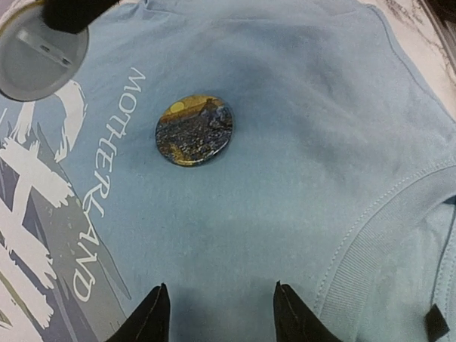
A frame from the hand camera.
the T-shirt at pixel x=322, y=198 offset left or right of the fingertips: Right 0.048 m
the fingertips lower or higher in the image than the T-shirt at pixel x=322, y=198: Lower
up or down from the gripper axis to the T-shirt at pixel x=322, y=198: Up
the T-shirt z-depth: 0.112 m
